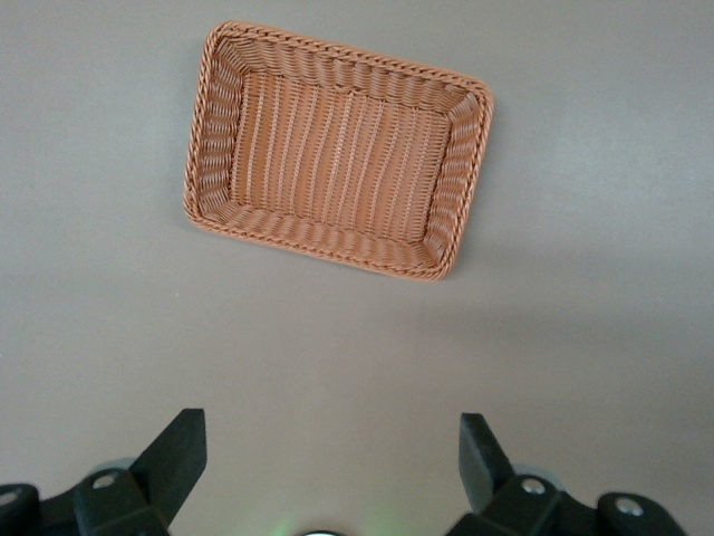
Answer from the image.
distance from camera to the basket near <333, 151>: 57.2 cm.
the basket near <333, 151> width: 34.3 cm.
